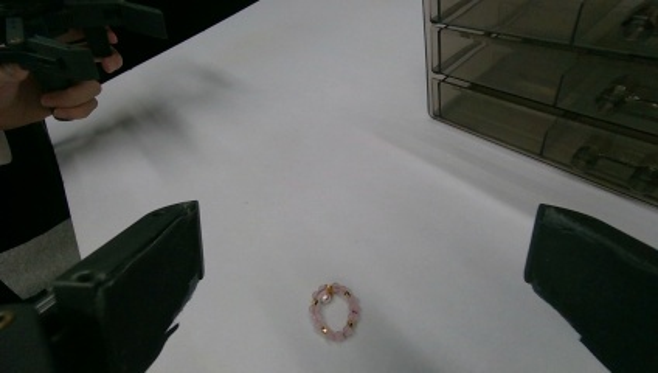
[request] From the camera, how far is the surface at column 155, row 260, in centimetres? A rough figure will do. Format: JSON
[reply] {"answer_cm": 7}
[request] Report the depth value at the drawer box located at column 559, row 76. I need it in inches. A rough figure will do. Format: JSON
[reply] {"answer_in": 6}
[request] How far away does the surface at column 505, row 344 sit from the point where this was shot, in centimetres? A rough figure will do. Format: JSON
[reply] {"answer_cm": 14}
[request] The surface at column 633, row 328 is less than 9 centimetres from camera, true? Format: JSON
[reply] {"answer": true}
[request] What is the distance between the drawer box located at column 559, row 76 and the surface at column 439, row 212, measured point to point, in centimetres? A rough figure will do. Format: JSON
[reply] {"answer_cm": 9}
